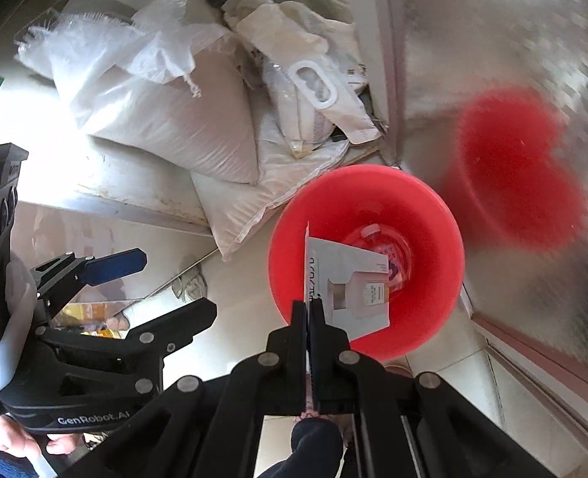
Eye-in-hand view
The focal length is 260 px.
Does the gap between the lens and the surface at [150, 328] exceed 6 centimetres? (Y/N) Y.
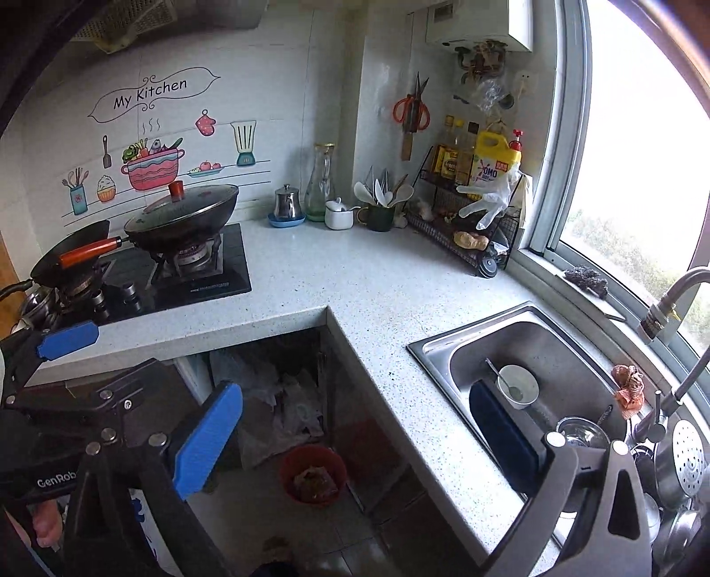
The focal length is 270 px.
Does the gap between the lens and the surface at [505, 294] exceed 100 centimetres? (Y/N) N.
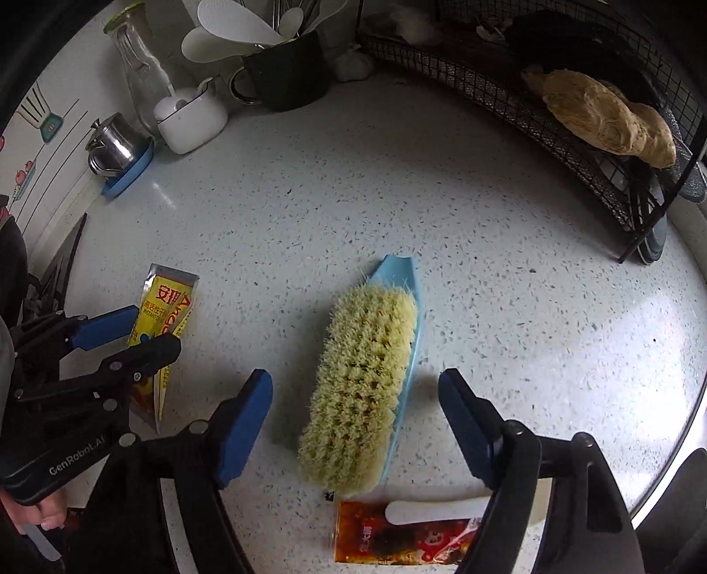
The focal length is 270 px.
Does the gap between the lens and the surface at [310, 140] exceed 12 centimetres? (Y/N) Y.
